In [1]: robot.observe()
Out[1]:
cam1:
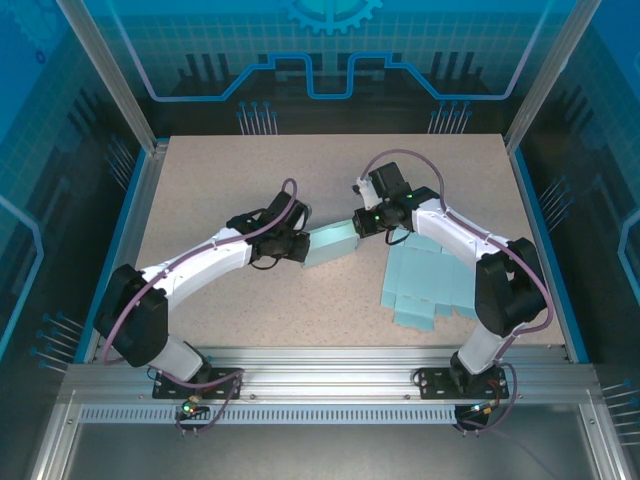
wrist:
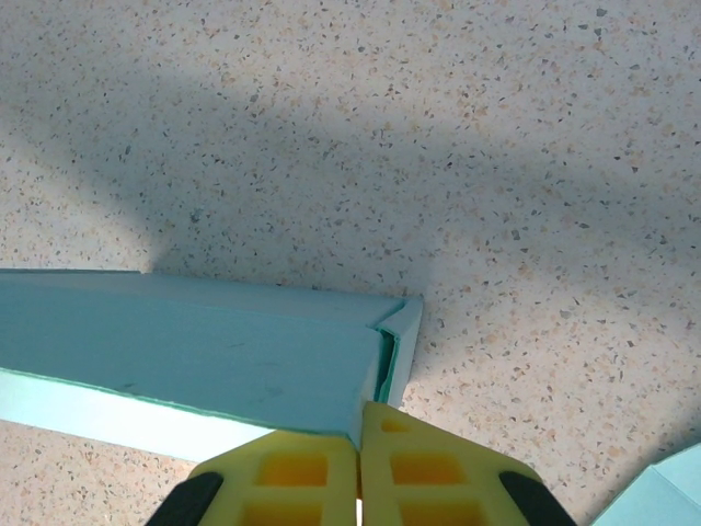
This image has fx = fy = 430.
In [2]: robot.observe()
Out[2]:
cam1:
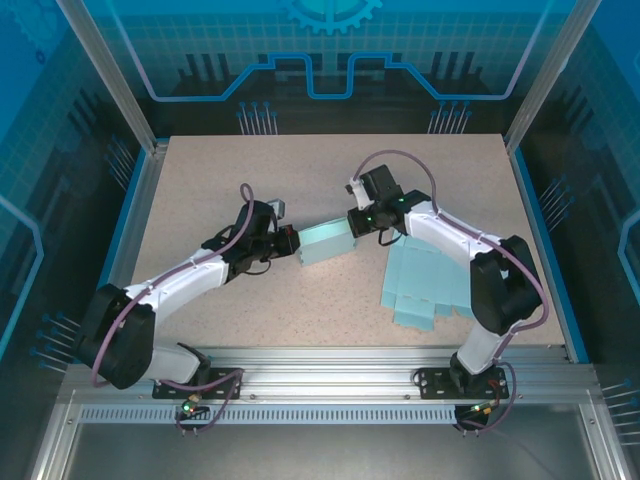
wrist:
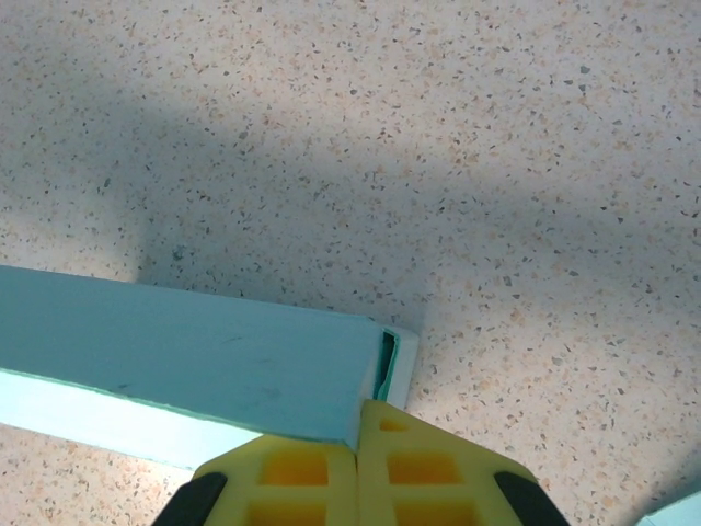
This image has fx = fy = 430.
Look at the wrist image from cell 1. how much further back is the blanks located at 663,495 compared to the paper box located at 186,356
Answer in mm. 73mm
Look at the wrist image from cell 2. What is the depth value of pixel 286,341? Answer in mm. 94mm
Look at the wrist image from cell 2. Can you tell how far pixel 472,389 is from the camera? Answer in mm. 191mm
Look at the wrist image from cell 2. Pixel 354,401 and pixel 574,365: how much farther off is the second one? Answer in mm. 107mm
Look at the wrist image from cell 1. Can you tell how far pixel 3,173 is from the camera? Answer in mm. 279mm
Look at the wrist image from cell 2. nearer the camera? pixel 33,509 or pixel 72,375 pixel 72,375
